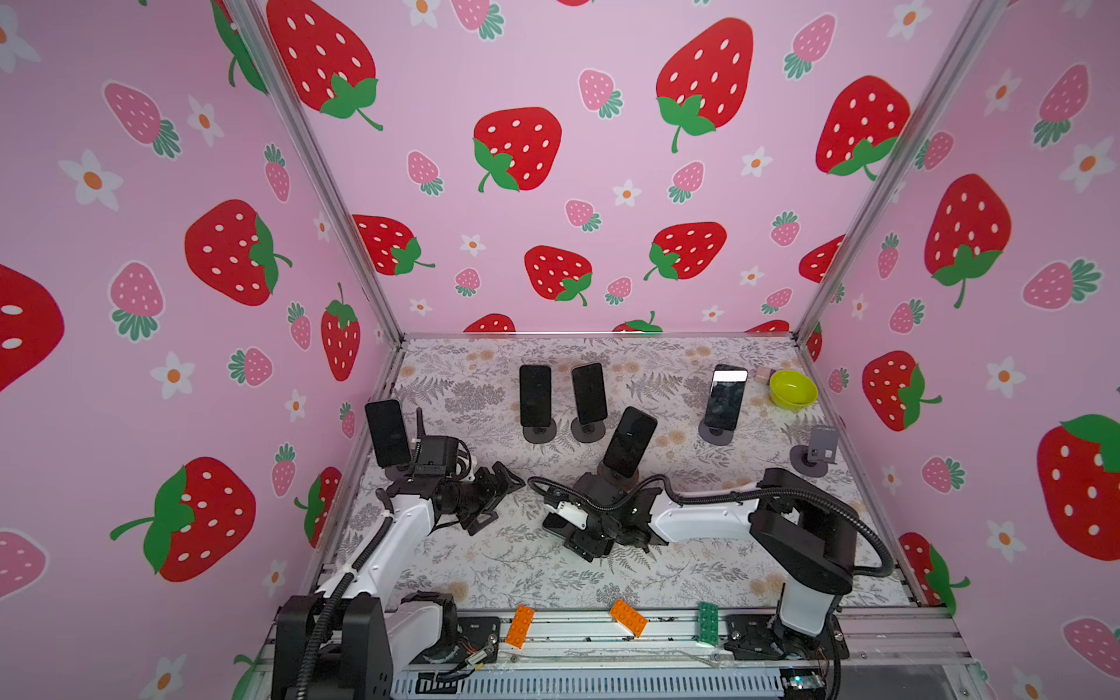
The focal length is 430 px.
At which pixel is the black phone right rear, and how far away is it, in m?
(727, 386), 0.962 m
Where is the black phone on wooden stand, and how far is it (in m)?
(625, 449), 1.022 m
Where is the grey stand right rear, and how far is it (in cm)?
(717, 437), 102.2 cm
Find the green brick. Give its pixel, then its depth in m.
(708, 613), 0.768 m
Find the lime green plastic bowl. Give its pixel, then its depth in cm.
(791, 389), 110.4 cm
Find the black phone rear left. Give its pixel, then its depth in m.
(536, 389), 0.952 m
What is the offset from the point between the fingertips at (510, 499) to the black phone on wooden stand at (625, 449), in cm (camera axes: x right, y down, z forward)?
24.8, -7.1, 17.0
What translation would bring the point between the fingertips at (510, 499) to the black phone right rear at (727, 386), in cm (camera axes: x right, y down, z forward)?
47.3, -22.4, 11.1
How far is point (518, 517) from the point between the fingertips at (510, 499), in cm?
7.1
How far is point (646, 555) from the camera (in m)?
0.846
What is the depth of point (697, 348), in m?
1.214
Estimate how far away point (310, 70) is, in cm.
76.7
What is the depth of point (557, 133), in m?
0.856
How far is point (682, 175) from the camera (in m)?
0.924
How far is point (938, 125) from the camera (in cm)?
81.1
